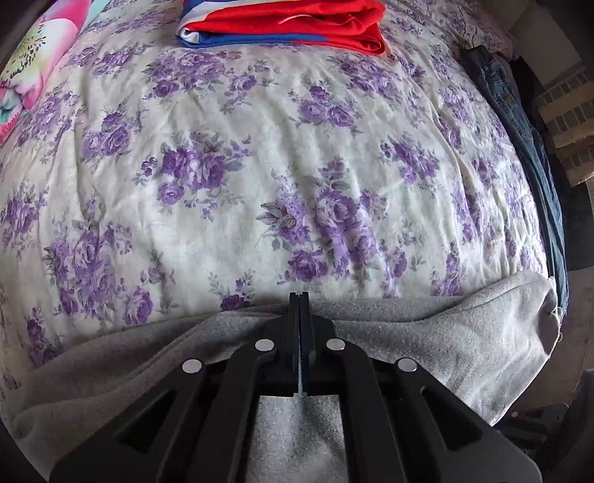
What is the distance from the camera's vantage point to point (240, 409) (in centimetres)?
4.8

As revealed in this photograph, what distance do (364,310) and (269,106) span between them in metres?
0.144

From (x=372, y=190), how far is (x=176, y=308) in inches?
5.46

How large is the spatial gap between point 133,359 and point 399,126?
25.1cm

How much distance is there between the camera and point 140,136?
0.364 feet

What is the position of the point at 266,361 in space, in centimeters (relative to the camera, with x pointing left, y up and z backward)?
(1.0, -4.0, -7.0)

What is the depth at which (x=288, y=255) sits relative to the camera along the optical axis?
0.126 m

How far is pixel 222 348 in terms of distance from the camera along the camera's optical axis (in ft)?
0.311

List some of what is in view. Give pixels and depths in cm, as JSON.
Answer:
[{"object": "floral bedspread", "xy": [259, 148], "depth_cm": 12.9}, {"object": "grey pants", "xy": [445, 334], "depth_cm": 11.9}]

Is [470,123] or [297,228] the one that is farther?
[470,123]

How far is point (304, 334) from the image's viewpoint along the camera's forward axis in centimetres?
8.6

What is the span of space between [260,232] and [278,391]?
0.082 metres

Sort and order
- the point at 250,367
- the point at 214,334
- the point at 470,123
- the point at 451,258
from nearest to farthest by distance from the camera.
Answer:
1. the point at 250,367
2. the point at 214,334
3. the point at 451,258
4. the point at 470,123

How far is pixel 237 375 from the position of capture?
0.199ft

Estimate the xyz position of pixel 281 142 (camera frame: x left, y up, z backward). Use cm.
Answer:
(0.8, 6.4, -13.3)

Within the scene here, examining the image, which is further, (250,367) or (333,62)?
(333,62)

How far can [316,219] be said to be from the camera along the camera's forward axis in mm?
131

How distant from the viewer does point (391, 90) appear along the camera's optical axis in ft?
0.553
